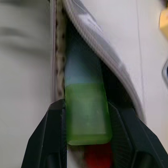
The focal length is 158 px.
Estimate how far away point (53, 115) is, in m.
0.077
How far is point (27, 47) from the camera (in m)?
0.158
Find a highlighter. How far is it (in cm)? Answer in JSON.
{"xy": [87, 107], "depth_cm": 8.9}
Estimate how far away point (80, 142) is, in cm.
8.4
